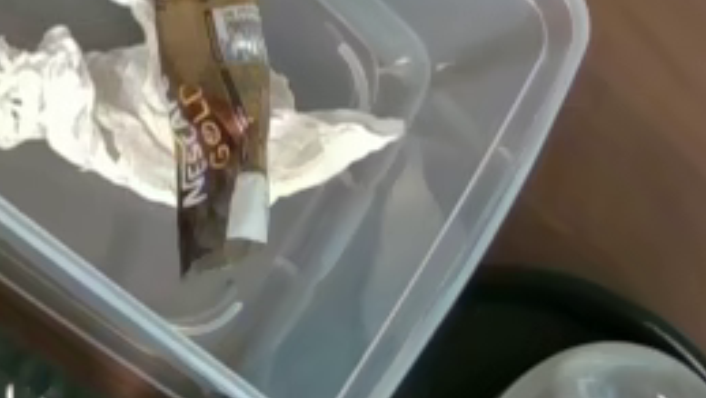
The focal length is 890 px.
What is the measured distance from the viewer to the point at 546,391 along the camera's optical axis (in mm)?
398

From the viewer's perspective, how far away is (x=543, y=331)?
418 mm

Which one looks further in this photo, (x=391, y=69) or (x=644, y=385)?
(x=644, y=385)

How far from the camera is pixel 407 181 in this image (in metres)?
0.351

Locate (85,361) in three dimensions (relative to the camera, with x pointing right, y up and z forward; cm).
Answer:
(-9.9, -6.0, 31.9)

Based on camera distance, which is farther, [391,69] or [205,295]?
[391,69]

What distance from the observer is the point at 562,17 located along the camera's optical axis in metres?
0.312

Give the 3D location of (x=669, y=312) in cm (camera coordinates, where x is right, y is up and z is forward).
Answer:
(15.9, -5.7, 46.6)

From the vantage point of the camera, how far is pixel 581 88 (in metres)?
0.459

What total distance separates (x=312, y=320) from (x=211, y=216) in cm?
7.1

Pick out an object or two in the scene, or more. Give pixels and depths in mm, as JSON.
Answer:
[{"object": "tissue", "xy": [69, 121], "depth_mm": 298}]

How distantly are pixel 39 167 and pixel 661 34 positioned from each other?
33.9 centimetres

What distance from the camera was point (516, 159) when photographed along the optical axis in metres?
0.291

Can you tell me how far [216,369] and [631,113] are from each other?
30.9cm

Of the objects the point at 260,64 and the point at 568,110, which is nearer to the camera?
the point at 260,64

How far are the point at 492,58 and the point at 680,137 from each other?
0.186 metres

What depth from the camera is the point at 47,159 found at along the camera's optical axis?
1.030 feet

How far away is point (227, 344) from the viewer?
337 millimetres
